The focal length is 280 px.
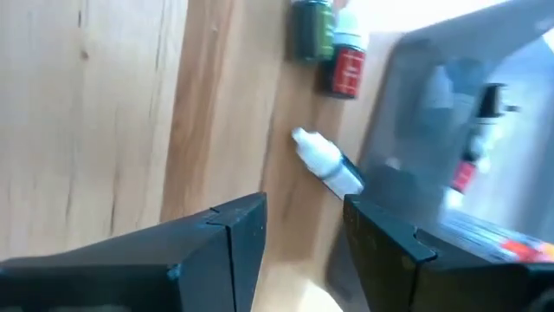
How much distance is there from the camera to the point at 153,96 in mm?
106

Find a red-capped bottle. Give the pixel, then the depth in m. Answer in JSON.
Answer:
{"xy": [347, 71], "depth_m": 0.130}

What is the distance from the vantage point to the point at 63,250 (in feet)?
0.33

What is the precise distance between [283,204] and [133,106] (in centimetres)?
8.3

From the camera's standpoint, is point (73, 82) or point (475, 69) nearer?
point (73, 82)

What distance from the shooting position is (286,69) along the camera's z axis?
0.432 feet

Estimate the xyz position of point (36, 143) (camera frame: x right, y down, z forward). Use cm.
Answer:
(-8.0, -0.4, 9.1)

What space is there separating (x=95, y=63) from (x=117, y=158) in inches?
1.32

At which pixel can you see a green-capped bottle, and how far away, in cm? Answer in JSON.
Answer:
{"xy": [312, 28], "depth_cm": 11.7}

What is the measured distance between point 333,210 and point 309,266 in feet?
0.12

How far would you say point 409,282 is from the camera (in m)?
0.06

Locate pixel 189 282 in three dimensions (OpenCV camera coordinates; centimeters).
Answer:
(-1.3, 1.8, 4.0)

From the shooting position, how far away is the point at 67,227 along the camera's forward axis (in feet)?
0.33

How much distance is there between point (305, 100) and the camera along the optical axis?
0.14 metres

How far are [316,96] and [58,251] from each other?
125mm

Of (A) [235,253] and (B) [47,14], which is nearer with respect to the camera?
(A) [235,253]

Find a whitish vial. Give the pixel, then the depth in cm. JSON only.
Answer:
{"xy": [327, 166], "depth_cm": 13.9}

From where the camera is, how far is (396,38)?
0.17m

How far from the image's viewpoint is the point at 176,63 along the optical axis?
0.352 feet

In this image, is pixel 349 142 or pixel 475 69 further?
pixel 349 142
